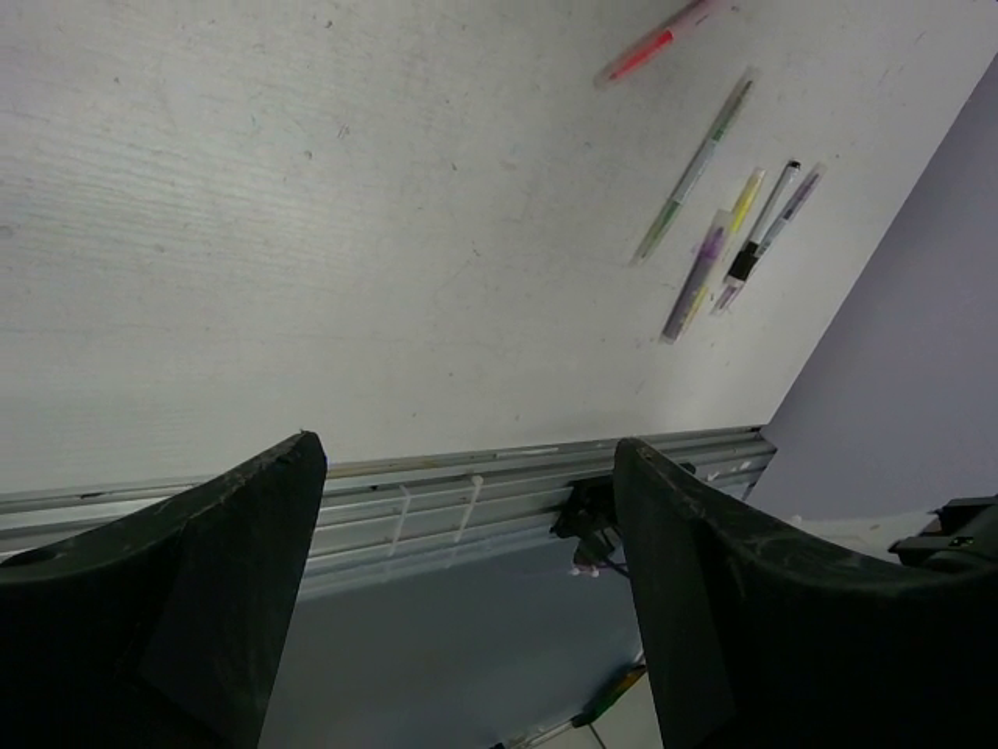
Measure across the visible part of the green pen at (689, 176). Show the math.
Actual size ≈ 15.3 cm
Edges: (638, 262), (755, 69)
Size in the image = √((755 − 638)² + (262 − 69)²) = 226 px
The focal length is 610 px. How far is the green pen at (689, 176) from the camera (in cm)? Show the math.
Distance from the camera = focal length × actual size ÷ size in the image = 610 × 15.3 ÷ 226 = 41.3 cm
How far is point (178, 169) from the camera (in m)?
0.259
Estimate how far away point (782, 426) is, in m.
0.827
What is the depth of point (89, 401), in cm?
29.1
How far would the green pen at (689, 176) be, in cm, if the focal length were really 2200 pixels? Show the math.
Distance from the camera = focal length × actual size ÷ size in the image = 2200 × 15.3 ÷ 226 = 148.9 cm
